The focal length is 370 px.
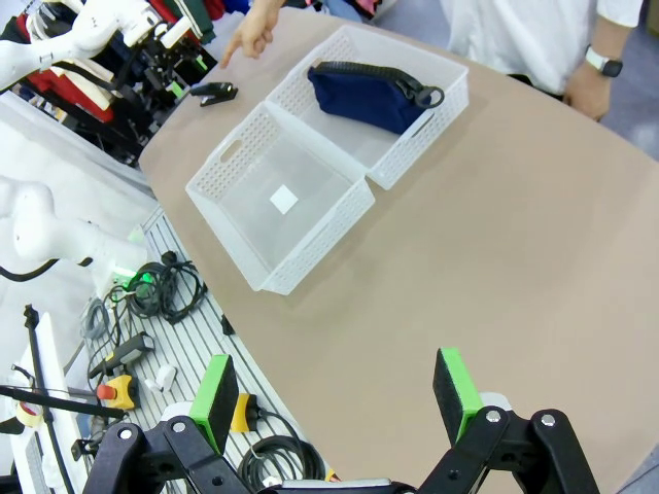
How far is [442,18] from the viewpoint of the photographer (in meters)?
1.865

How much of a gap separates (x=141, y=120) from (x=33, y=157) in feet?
4.319

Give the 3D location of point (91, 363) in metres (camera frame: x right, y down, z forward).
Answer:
(-0.714, 0.326, 0.930)

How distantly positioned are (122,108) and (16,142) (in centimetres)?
101.6

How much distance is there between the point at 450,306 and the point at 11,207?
885mm

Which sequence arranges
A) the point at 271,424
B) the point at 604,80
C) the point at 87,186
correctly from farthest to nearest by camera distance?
the point at 87,186 > the point at 271,424 > the point at 604,80

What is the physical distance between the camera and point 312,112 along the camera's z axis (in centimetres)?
66.3

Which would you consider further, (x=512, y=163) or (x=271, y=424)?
(x=271, y=424)

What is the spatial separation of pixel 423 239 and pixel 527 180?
6.44 inches

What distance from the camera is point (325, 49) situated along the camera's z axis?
622mm

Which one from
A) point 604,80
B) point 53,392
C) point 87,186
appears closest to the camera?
point 604,80

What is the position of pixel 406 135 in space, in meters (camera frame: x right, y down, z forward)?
(0.098, -0.154, 0.461)

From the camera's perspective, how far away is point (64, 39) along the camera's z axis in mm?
613

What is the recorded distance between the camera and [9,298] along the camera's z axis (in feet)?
4.850

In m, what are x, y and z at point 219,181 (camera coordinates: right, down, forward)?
(-0.205, -0.136, 0.670)

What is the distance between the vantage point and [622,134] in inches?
46.91

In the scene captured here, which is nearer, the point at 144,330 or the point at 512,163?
the point at 512,163

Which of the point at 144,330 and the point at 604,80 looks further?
the point at 144,330

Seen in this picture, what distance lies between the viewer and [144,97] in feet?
9.120

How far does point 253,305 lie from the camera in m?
0.573

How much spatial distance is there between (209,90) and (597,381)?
918 mm

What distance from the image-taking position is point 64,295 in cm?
178.0

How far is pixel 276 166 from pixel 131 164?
7.670 ft
